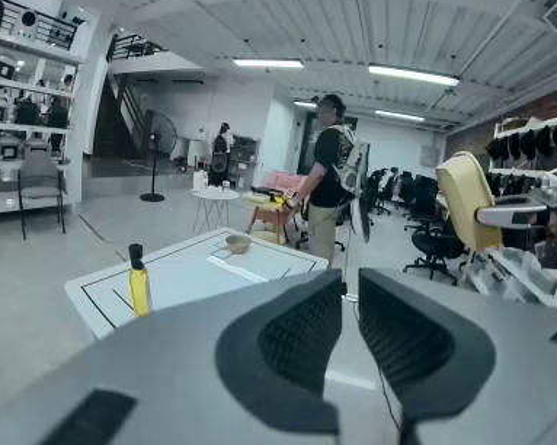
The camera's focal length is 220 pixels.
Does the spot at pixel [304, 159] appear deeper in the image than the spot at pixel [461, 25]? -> yes
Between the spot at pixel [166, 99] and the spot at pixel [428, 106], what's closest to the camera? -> the spot at pixel [428, 106]
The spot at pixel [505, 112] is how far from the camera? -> 1.95 m
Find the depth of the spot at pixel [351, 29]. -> 1.93 m
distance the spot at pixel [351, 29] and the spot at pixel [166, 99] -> 4.81 m
